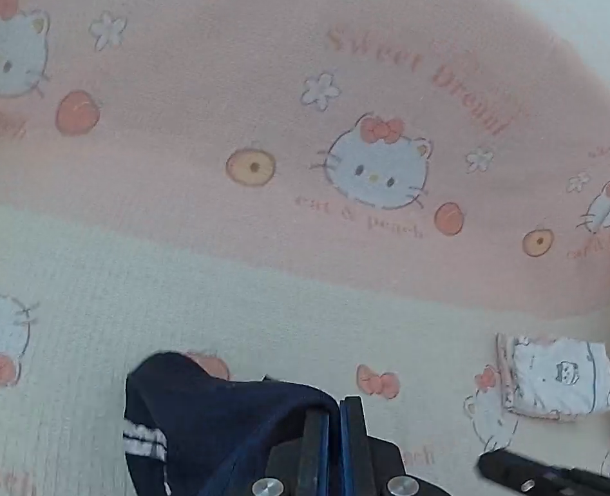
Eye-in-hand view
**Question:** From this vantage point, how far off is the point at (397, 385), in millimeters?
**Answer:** 385 mm

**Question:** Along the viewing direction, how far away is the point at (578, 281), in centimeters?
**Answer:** 63.9 cm

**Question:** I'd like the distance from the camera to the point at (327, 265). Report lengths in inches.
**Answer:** 18.3 in

